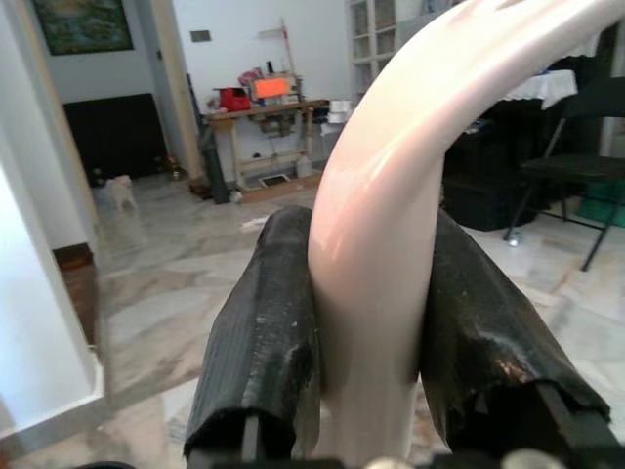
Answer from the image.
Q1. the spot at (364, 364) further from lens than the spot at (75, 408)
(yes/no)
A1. no

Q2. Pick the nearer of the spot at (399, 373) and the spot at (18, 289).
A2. spot at (399, 373)

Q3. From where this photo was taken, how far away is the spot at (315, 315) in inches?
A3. 2.6

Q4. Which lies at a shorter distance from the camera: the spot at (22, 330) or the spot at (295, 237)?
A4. spot at (295, 237)

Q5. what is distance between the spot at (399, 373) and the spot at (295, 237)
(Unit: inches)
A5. 1.2

